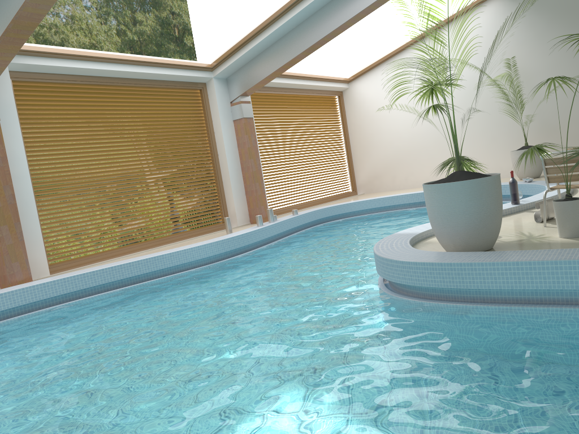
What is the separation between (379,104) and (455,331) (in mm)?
11242

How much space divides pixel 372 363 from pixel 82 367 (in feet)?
7.23

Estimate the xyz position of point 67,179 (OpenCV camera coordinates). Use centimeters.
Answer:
(-353, -60, 798)

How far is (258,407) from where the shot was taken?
2.64m

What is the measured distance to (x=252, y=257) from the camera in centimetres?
769

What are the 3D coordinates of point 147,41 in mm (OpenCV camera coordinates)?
(-5612, -6928, 19787)

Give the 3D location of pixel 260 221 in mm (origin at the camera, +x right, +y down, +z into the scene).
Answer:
(-517, 85, 8907)

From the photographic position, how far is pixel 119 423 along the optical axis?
2.71 meters

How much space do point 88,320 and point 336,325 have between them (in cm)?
287

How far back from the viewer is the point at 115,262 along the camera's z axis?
7.06m

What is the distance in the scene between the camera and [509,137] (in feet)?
39.0

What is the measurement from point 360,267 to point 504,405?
11.4 feet

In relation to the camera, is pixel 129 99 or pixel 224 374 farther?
pixel 129 99

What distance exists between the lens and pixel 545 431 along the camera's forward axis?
203 centimetres

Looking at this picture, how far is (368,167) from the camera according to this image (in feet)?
46.8

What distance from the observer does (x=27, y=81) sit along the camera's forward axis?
292 inches

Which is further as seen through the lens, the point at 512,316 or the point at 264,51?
the point at 264,51

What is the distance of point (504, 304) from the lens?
11.9ft

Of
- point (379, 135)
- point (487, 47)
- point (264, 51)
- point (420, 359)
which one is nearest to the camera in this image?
point (420, 359)

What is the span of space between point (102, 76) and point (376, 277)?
5.92m

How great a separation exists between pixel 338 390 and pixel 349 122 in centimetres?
1236

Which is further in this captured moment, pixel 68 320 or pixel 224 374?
pixel 68 320

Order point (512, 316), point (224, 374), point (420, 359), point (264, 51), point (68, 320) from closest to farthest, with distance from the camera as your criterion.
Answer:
1. point (420, 359)
2. point (224, 374)
3. point (512, 316)
4. point (68, 320)
5. point (264, 51)
